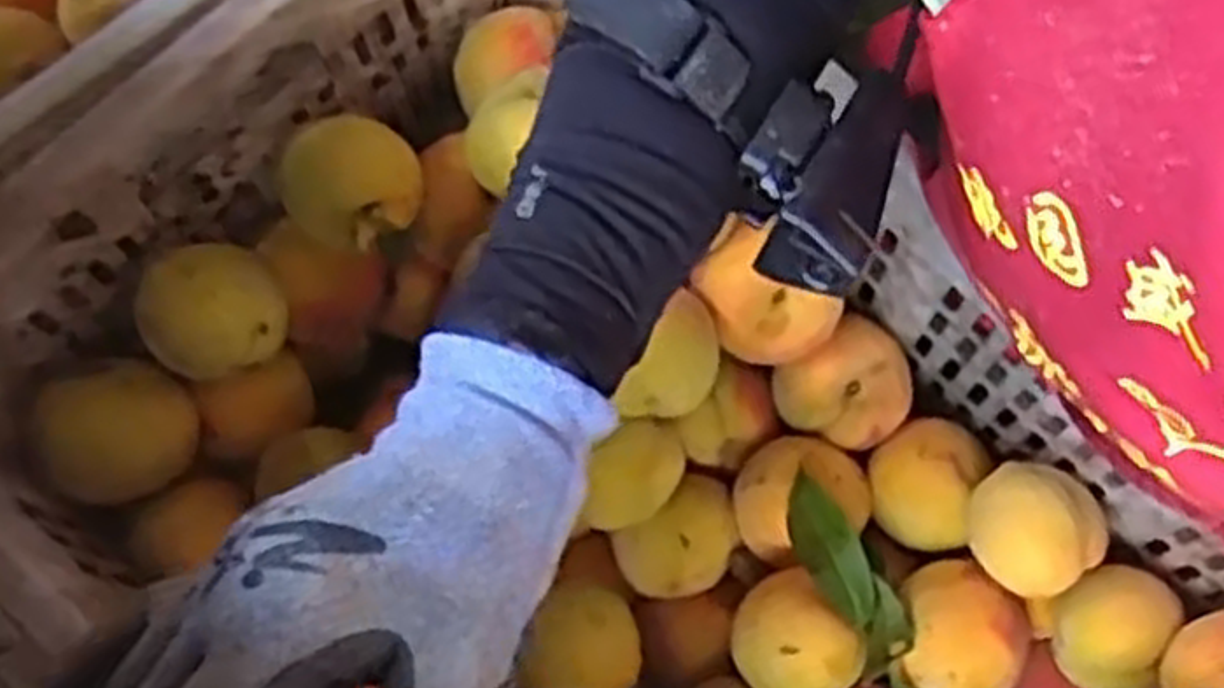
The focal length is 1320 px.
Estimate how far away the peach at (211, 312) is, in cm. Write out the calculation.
Edge pixels: (133, 314), (289, 314)
Actual size ≈ 6.9 cm
Size in the image = 289 − 133 = 156 px
Depth = focal length × actual size ÷ size in the image = 1320 × 6.9 ÷ 156 = 58.4 cm
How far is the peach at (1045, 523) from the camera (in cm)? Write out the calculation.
Edge pixels: (967, 531), (1108, 531)
Actual size ≈ 6.5 cm
Size in the image = 1108 − 967 = 141 px
Depth = focal length × actual size ÷ size in the image = 1320 × 6.5 ÷ 141 = 60.9 cm
